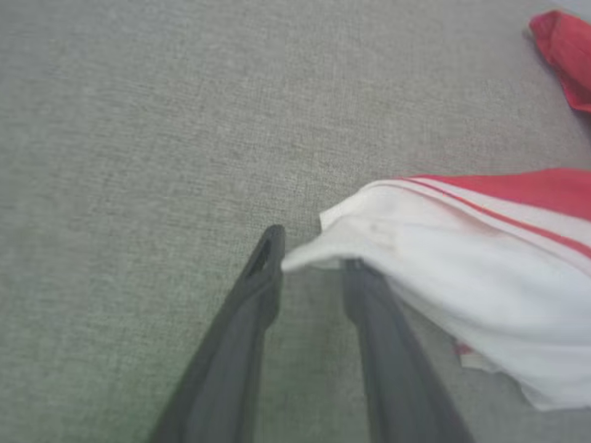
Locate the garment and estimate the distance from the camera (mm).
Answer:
(484,276), 90 mm

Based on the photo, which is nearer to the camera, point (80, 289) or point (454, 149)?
point (80, 289)

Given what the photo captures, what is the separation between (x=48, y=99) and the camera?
0.445 ft

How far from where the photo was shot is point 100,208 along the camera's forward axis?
0.399 ft

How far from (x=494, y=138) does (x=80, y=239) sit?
0.20 m

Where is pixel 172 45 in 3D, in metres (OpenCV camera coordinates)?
(-0.064, -0.091, 0.156)

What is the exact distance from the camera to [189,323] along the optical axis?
11.3cm

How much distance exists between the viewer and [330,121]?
149mm

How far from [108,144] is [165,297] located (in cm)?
7.0

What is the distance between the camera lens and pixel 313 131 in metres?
0.14

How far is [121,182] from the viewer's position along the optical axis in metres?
0.13

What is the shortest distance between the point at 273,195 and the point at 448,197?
7.1cm

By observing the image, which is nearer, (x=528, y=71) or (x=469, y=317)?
(x=469, y=317)

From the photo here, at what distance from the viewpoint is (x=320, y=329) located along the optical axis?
11.8 centimetres

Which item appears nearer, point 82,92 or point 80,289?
point 80,289

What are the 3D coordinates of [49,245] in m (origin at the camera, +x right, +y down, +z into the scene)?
(-0.091, 0.009, 0.116)

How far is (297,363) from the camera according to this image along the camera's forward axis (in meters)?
0.11

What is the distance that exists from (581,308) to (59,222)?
18.3cm
